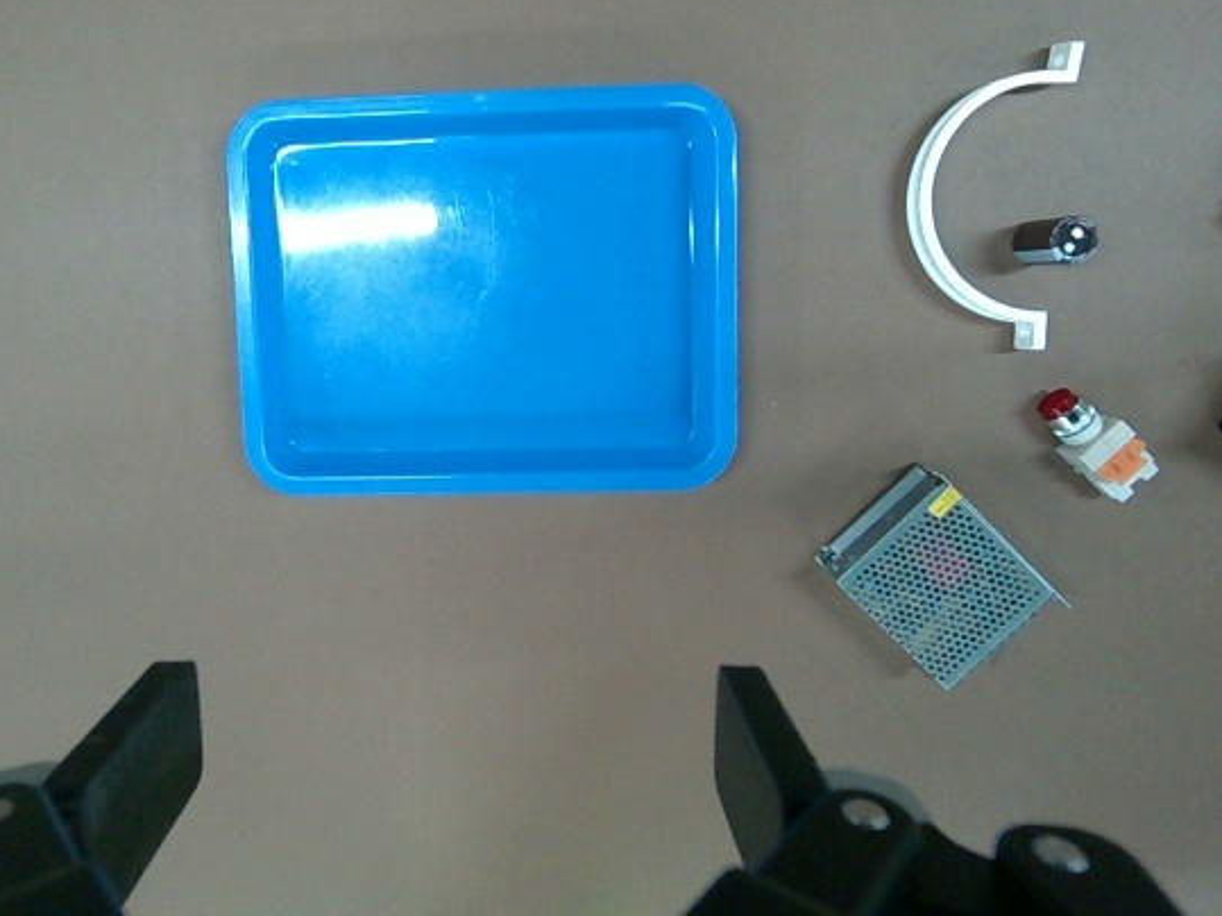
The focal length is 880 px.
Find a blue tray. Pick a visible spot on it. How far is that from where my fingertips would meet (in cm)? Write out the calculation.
Where the fingertips would meet: pixel (457, 714), depth ≈ 16.4 cm
Blue tray: pixel (488, 280), depth ≈ 60.8 cm
Ahead = object depth - fingertip depth = 60.8 - 16.4 = 44.4 cm
Right of the fingertips ≈ -0.6 cm
Down from the fingertips ≈ -13.2 cm
Straight-line distance = √(ahead² + right² + down²) = √(44.4² + (-0.6)² + (-13.2)²) = 46.3 cm
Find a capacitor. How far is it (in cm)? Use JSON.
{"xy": [1062, 236], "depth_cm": 54.1}
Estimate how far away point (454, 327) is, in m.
0.61
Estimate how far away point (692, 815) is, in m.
0.65
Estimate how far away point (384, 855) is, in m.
0.66
